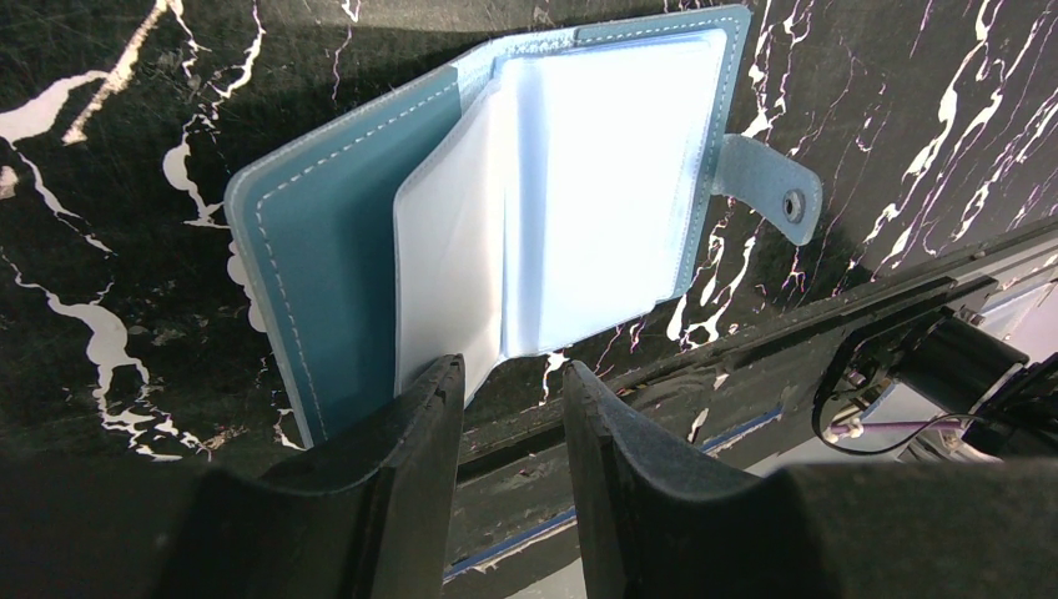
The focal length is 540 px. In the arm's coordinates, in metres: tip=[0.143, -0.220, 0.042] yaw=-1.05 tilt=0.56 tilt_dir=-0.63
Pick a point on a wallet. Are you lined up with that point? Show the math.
Wallet: at (449, 225)
Spot straight below the gripper: (477, 327)
Error right in the image ~ -0.007 m
Error up in the image ~ 0.038 m
Image right, in the arm's axes = (cos(yaw), sin(yaw)) = (cos(-1.05), sin(-1.05)) = (0.498, -0.867)
Image up, in the arm's axes = (-sin(yaw), cos(yaw)) = (0.867, 0.498)
Move = error right * image right + error up * image up = -0.007 * (0.498, -0.867) + 0.038 * (0.867, 0.498) = (0.029, 0.025) m
Target = tip + move = (0.143, -0.220) + (0.029, 0.025) = (0.172, -0.195) m
Distance to move = sqrt(0.029**2 + 0.025**2) = 0.038 m
Lined up (within 0.02 m)? 0.038 >= 0.02, so no
